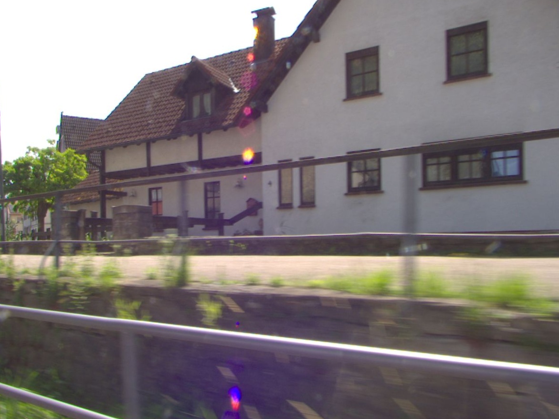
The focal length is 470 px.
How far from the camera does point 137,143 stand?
16.6m

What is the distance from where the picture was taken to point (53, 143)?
26.1 m

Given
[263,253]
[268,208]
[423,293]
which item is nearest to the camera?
[423,293]

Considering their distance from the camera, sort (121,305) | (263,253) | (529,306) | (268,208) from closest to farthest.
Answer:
(529,306) → (121,305) → (263,253) → (268,208)

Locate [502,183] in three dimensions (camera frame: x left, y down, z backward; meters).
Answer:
(-5.36, -0.59, -11.98)

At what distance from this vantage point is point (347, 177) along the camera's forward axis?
13.7 meters

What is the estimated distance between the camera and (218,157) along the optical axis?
16.1 m

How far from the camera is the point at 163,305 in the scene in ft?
12.8

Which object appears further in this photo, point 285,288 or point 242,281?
point 242,281

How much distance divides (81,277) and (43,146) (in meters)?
25.2

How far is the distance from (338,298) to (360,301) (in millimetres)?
200

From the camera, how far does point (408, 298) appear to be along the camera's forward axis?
292 cm

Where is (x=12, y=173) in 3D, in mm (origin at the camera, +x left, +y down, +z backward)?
(14408, -1905, -24238)

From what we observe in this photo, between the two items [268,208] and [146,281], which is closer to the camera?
[146,281]

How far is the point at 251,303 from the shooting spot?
3.46m

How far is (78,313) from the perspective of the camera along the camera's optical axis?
4.45 metres

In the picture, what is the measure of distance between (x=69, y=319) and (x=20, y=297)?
101 centimetres

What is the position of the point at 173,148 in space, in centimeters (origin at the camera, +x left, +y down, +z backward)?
(389, -215, -1694)

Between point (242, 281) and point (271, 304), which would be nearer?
point (271, 304)

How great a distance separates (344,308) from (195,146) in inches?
561

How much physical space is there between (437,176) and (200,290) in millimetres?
10198

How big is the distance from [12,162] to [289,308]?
1106 inches

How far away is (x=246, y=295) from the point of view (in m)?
3.59
